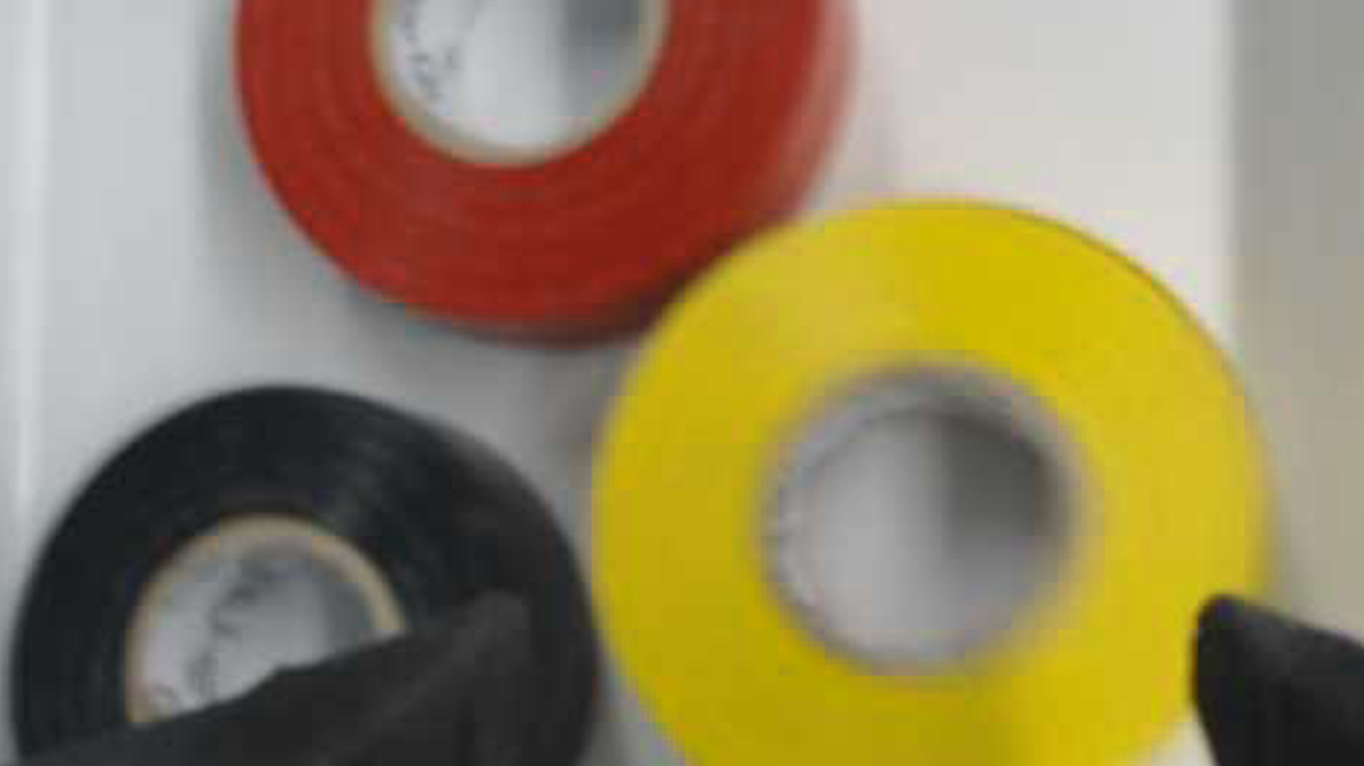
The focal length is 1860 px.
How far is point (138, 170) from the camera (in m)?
0.249
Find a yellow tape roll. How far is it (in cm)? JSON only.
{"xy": [989, 304], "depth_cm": 20.3}
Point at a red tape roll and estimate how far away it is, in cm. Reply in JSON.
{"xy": [569, 240], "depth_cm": 21.4}
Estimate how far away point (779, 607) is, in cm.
20.7
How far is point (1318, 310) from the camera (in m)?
0.219
